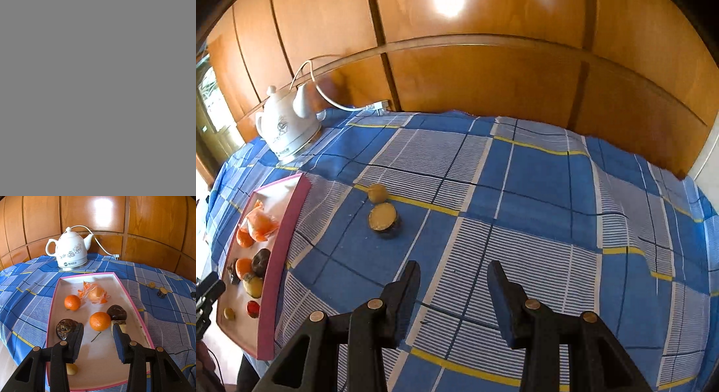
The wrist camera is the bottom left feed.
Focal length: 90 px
From the camera, how far is the pink-rimmed white tray at 55,292?
Answer: It's roughly 0.237 meters from the lens.
What is the Euclidean distance between the bagged fruit at 96,293 and the pink-rimmed white tray at 55,292?
Answer: About 0.116 meters, straight-line.
Please report the distance between the lens and pixel 90,365.
Answer: Maybe 0.125 meters.
Which is further off, the small yellow fruit at 72,369 or pixel 91,226?
Answer: I'd go with pixel 91,226.
is the white ceramic kettle at 69,252 more distant from the lens than the bagged fruit at 96,293
Write 1 for yes and 0 for no.
Answer: 1
How far does the camera sit from pixel 169,282?
Answer: The camera is 0.351 meters from pixel 169,282.
